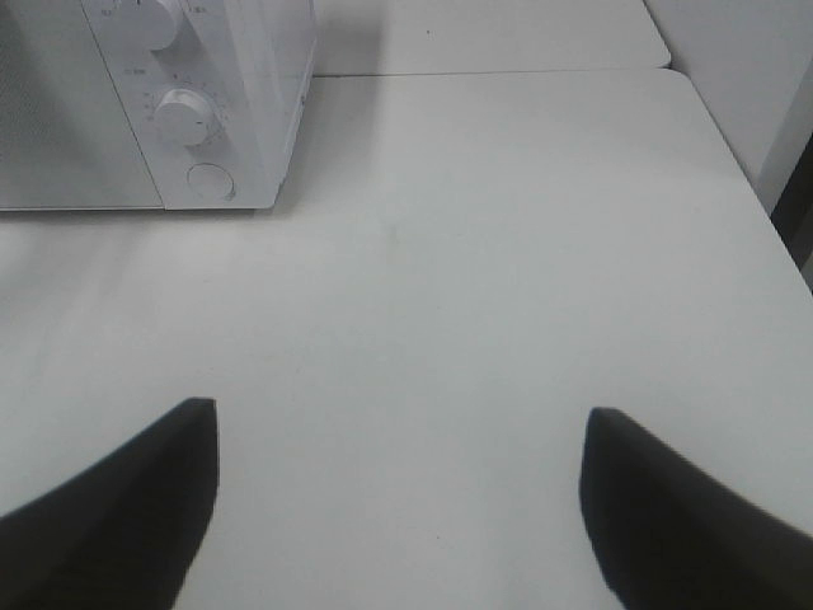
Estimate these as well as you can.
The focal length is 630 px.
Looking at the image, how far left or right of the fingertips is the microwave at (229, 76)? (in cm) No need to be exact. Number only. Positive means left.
12
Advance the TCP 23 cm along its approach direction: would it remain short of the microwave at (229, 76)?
yes
